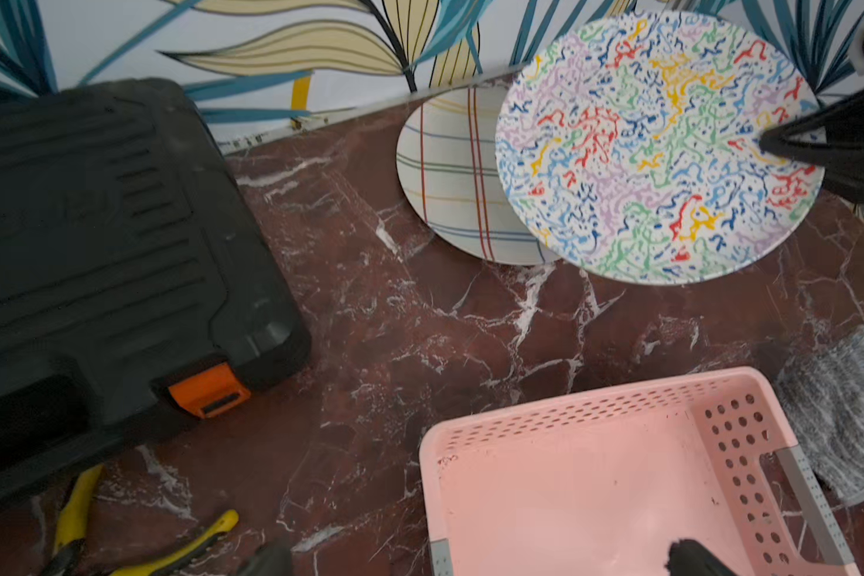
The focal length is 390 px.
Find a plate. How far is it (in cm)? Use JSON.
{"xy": [645, 184], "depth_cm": 31.9}
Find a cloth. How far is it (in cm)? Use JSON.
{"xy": [825, 385], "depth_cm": 38.1}
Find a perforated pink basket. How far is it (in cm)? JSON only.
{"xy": [567, 487], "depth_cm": 34.8}
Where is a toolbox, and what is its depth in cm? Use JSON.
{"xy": [110, 319], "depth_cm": 25.6}
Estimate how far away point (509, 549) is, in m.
0.32
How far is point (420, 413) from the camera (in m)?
0.35
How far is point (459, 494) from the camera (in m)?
0.33
